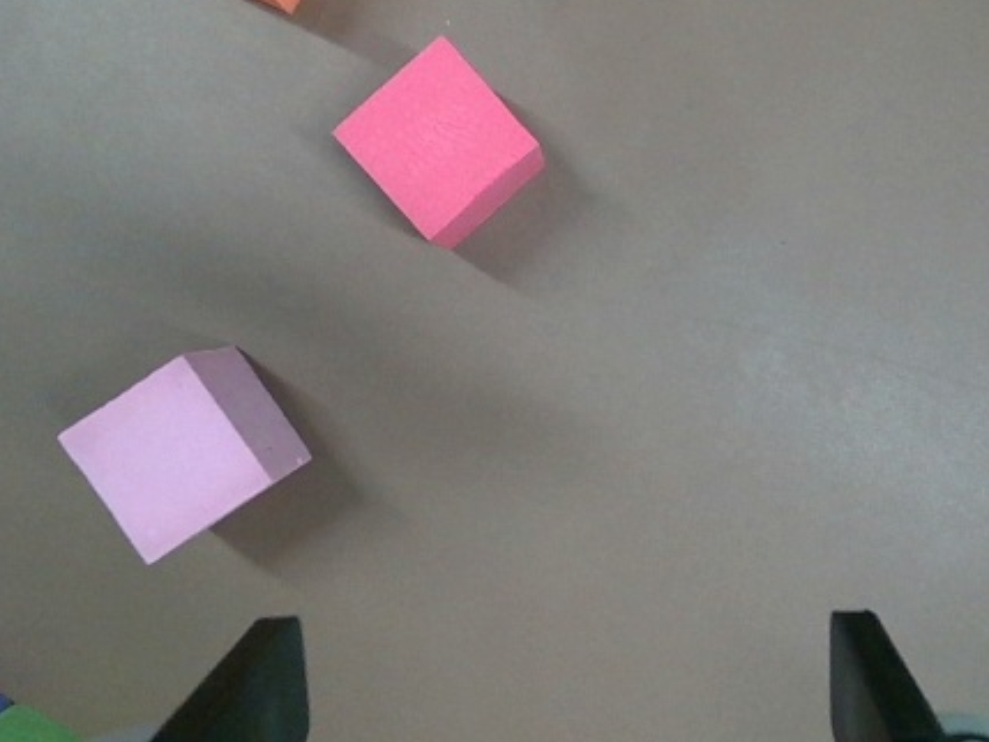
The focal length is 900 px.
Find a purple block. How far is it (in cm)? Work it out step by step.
Position in the image: (185, 448)
Opposite edges: (140, 380), (228, 513)
Apparent size = √((228 − 140)² + (513 − 380)²) = 159 px
Actual size ≈ 6.3 cm
Depth = focal length × actual size / apparent size = 900 × 6.3 / 159 = 35.7 cm
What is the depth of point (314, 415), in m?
0.414
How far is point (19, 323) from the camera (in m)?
0.406
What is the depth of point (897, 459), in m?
0.429
